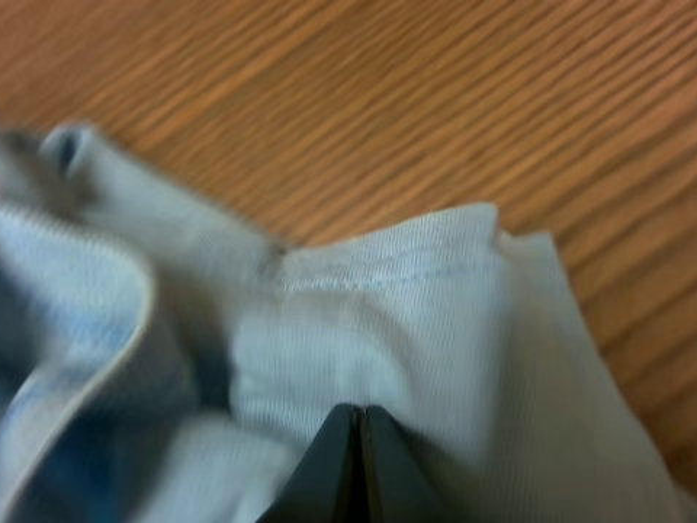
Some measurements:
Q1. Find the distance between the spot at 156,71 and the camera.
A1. Close to 5.9 inches.

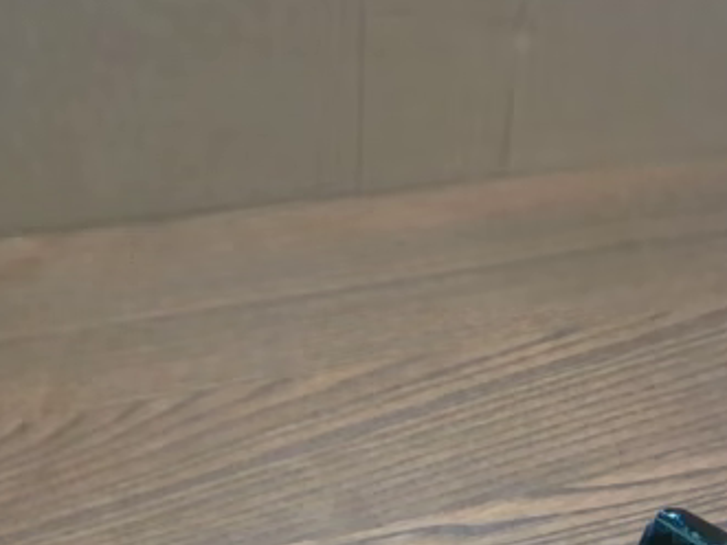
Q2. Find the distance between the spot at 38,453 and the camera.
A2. Close to 13.7 inches.

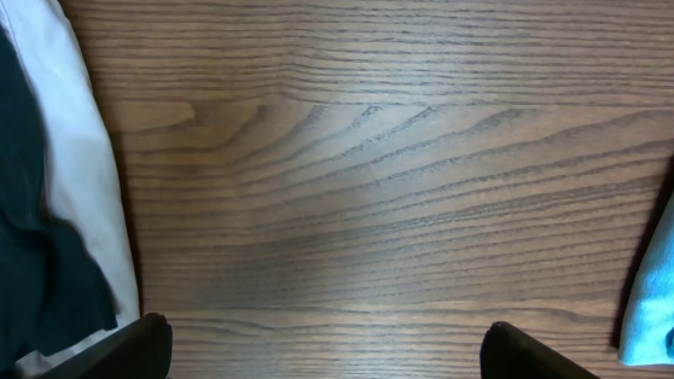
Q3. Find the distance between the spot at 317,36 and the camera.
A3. Close to 8.5 inches.

